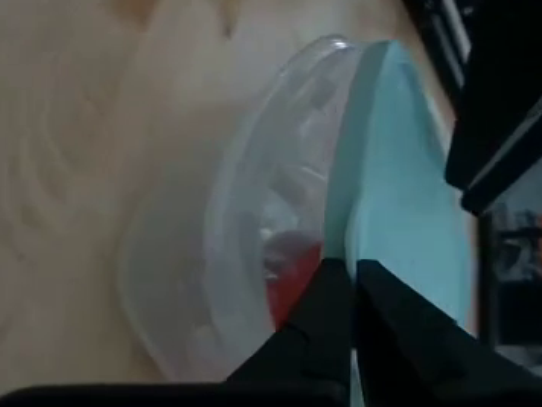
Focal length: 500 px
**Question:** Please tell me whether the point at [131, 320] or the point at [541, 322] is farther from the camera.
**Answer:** the point at [541, 322]

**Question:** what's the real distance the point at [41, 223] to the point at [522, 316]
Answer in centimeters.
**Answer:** 103.9 cm

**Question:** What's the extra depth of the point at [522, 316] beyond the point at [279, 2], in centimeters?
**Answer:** 69.8 cm

